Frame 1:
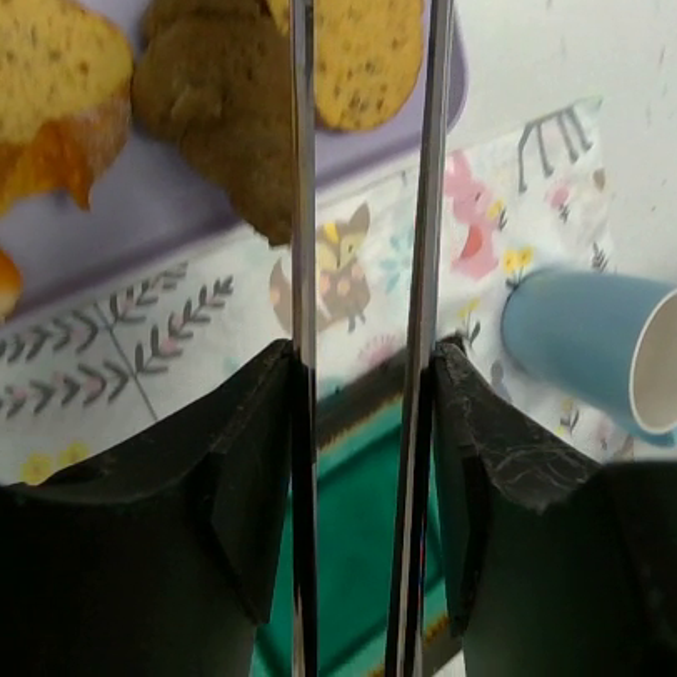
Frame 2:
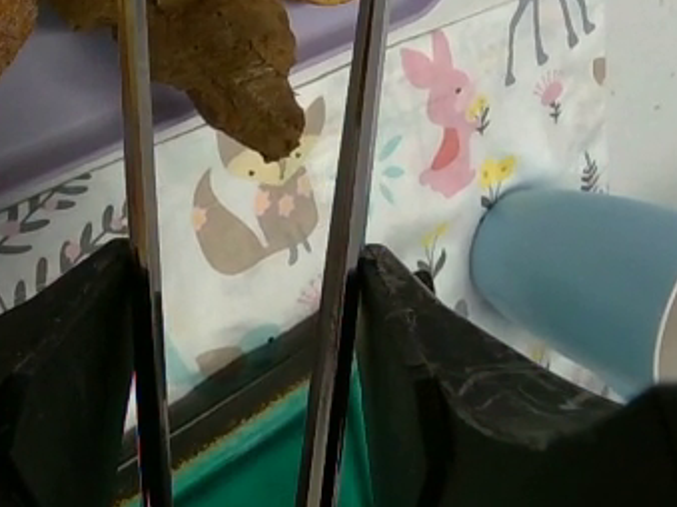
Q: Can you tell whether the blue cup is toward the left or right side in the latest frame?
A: right
